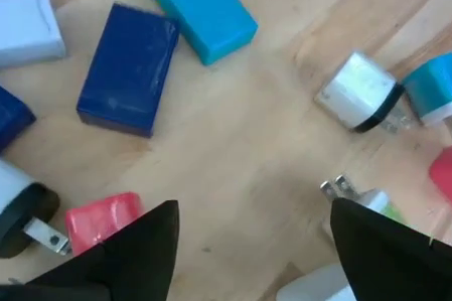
Prompt: If a tool must reach the teal block at (218, 26) from the side not facing the dark blue block at (118, 104), is that right or left, from the camera's view?
Response: Right.

Prompt: If the picture were flipped upside down, would the dark blue block at (118, 104) be above the pink cube at (96, 219)?
Response: No.

Prompt: An arm moving in from the image's left side grabs the first object it reaches horizontally. Which is it, the teal block at (218, 26) or the dark blue block at (118, 104)?
Response: The dark blue block.

Prompt: On a centred gripper, which side is a bumper pad against the pink cube at (96, 219) least needed, left or right?
Response: Right.

Prompt: When handing tools across in bottom-to-top image order, which of the teal block at (218, 26) or the dark blue block at (118, 104) passes over first?
Response: The dark blue block.

